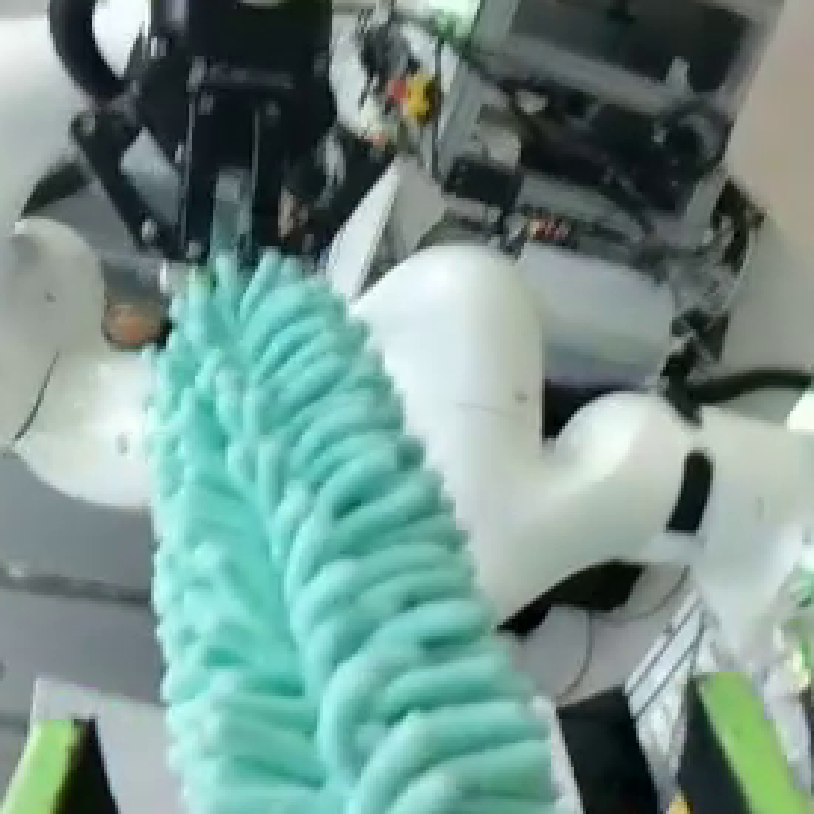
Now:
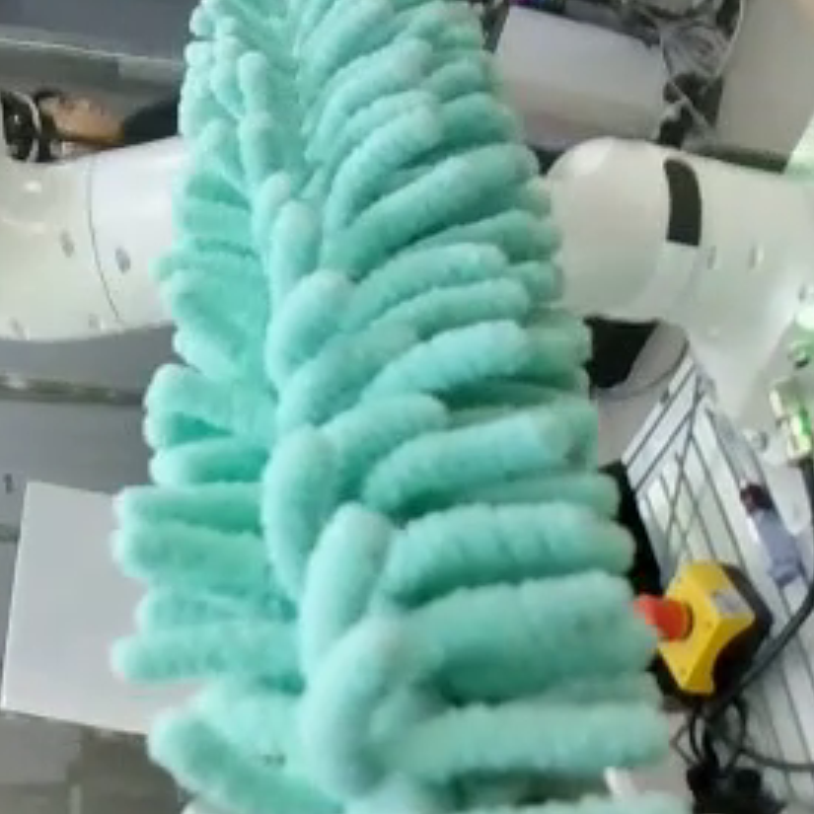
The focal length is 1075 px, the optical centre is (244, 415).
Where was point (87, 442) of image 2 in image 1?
[80, 636]
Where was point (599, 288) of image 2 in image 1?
[611, 536]
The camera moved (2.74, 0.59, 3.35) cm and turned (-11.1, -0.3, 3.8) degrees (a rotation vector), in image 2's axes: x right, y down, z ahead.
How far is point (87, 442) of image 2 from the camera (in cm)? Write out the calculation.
Match in image 1: (80, 636)
Lens distortion: small
Without the rotation = (80, 636) rotated by (11.1, 0.3, -3.8) degrees = (97, 435)
Parallax in x = 97 - 87 = 10 px
Pixels from centre = 97 - 244 = -147 px
Depth = (focal length * move right - pixels from centre * move ahead) / parallax = (1075 * 2.74 - (-147) * 3.35) / 10 = (2945.5 - (-492.45)) / 10 = 3437.95 / 10 = 343.8 cm
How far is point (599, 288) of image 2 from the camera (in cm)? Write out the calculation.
Match in image 1: (611, 536)
Lens distortion: too large to triangulate
Estimated depth ≈ 52.8 cm
